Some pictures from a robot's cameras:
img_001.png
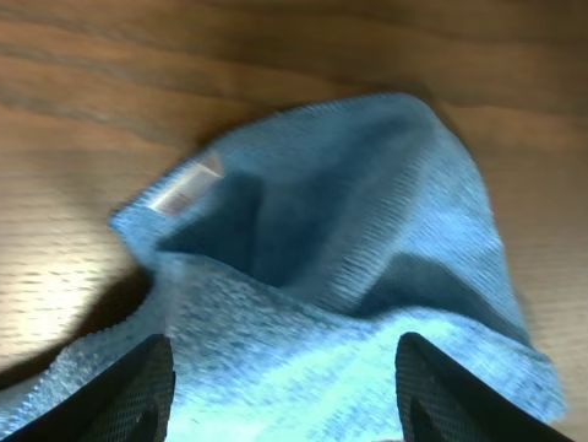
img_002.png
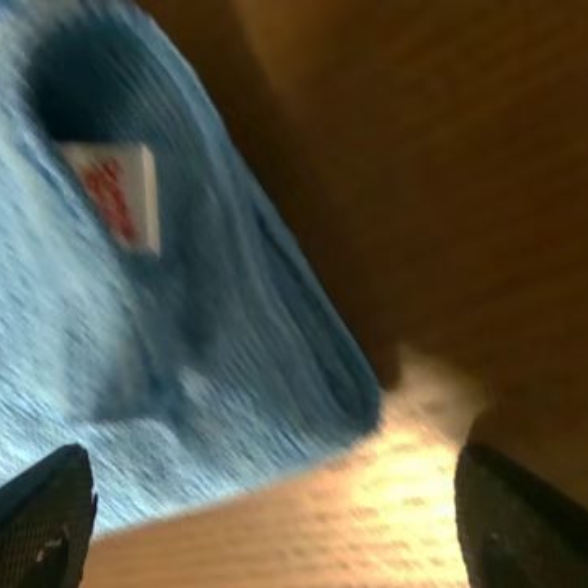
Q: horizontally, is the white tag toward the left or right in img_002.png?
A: left
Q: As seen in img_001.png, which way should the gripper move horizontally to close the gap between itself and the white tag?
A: left
